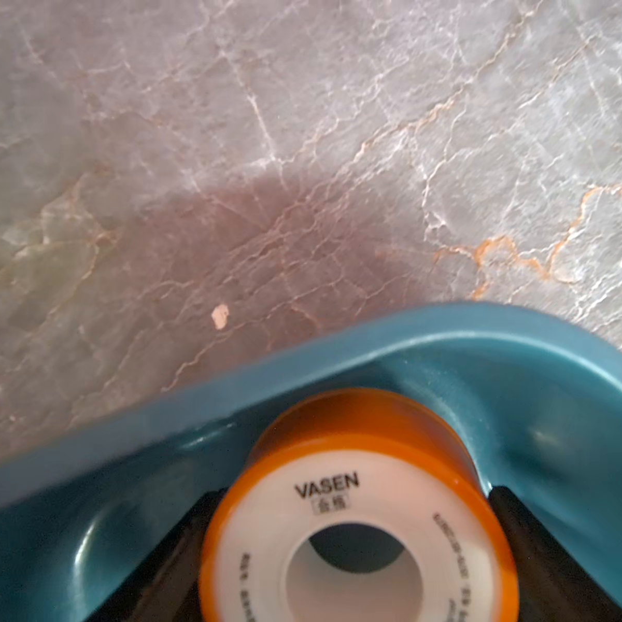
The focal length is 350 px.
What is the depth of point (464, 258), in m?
0.126
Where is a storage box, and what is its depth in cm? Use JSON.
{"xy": [561, 344], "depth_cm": 5.8}
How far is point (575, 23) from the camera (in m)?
0.137
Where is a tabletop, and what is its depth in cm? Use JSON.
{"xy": [400, 134], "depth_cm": 12.5}
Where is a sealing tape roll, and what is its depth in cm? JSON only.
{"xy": [359, 468], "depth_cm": 6.4}
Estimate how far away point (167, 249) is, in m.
0.113
